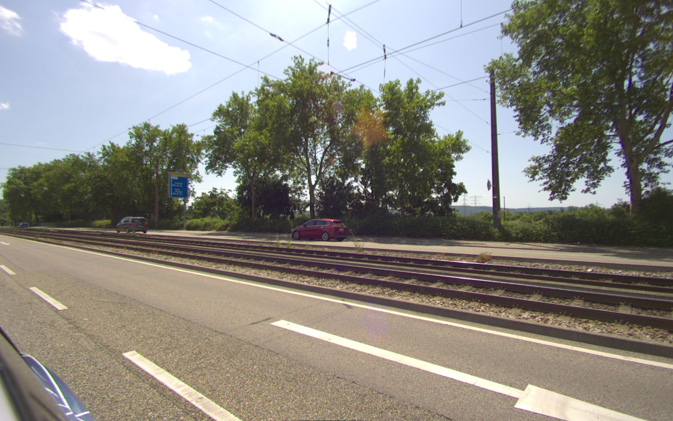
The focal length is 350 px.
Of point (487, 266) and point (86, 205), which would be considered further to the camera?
point (86, 205)

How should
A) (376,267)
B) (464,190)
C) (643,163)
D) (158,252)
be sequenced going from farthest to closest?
1. (464,190)
2. (643,163)
3. (158,252)
4. (376,267)

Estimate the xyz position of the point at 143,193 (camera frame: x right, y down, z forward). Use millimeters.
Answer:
(-30159, -2463, 56094)

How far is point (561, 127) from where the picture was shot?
22.3 m

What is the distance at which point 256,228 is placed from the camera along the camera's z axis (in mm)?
38582

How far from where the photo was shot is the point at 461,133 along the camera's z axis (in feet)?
89.3

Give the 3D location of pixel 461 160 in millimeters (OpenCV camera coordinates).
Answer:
(10596, -3911, 28566)

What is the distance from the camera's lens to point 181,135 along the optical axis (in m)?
57.3

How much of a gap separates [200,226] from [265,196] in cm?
1211

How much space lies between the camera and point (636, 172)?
19.8 m

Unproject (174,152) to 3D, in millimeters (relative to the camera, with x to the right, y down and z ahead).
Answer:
(-25692, -9115, 57426)

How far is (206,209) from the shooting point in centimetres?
5794

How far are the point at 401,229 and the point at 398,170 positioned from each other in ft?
16.8

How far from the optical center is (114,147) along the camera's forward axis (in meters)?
53.3

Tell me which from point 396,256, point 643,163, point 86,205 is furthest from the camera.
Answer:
point 86,205

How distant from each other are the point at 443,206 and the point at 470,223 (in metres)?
15.5

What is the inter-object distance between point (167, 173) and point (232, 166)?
2135 cm

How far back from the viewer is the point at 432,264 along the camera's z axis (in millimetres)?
11435

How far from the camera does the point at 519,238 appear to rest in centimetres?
2209

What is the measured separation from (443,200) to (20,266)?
3570cm

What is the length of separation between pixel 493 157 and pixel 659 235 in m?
9.43

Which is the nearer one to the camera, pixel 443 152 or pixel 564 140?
pixel 564 140

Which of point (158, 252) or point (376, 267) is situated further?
point (158, 252)
